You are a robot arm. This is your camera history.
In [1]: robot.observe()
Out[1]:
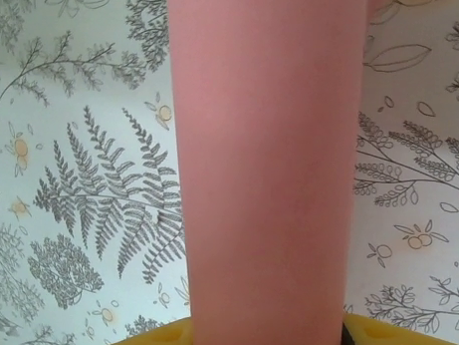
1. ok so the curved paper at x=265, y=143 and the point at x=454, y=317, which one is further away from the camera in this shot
The point at x=454, y=317.
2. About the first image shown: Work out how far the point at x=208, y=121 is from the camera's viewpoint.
About 6.6cm.
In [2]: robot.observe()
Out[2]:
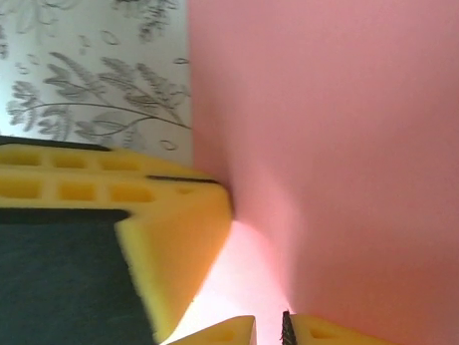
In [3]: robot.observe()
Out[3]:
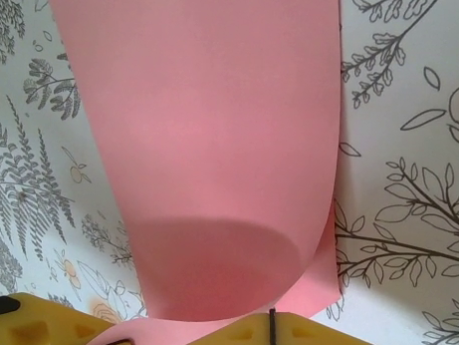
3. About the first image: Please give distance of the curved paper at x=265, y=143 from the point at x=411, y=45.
About 9.8cm.
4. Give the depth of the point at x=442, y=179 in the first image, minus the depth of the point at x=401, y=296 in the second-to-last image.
4.8cm.
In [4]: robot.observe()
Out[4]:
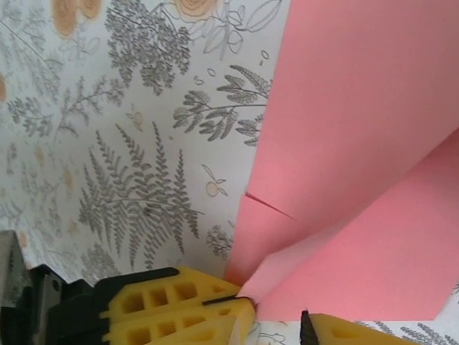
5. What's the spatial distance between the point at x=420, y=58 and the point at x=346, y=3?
About 3.4cm.
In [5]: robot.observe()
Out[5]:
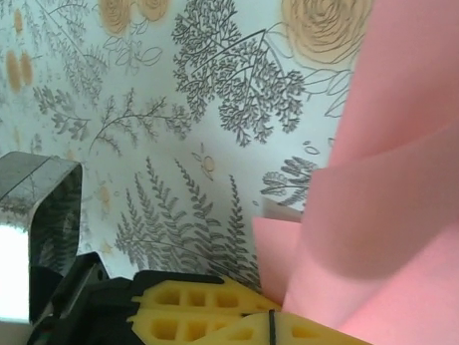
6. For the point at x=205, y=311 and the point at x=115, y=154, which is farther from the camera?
The point at x=115, y=154.
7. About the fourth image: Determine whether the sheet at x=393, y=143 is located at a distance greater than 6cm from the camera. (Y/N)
Y.
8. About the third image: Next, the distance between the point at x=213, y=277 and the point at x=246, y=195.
About 3.7cm.
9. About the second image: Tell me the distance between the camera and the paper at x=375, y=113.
About 7.9cm.
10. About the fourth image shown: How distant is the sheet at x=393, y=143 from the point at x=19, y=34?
About 35.3cm.
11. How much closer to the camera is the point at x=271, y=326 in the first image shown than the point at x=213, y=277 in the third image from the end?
6.1cm.
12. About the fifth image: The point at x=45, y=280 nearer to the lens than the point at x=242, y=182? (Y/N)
Y.
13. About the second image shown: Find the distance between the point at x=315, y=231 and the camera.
About 9.7cm.
